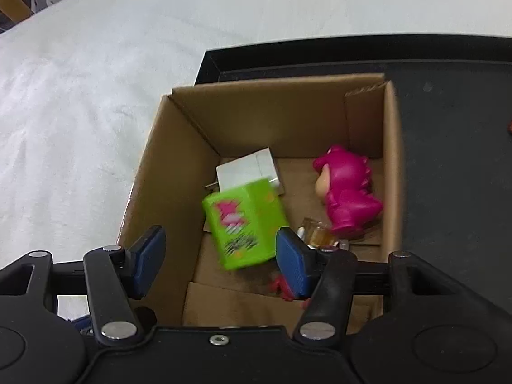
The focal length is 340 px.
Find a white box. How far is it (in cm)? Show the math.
Pixel: (248, 165)
Edge pixels: (219, 189), (276, 170)
Apparent size = √((276 - 219)² + (189 - 170)²) = 60 px
Actual size ≈ 4.7 cm
Distance from the camera = focal length × actual size / apparent size = 340 × 4.7 / 60 = 26.6 cm
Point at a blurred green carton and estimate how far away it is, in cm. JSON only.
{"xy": [246, 223], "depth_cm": 21.6}
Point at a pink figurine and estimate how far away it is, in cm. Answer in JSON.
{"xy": [347, 193], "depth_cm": 21.0}
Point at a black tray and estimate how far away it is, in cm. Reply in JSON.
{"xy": [481, 197], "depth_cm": 20.5}
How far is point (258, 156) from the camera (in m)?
0.26
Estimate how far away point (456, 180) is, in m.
0.22
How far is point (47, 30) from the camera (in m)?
0.63
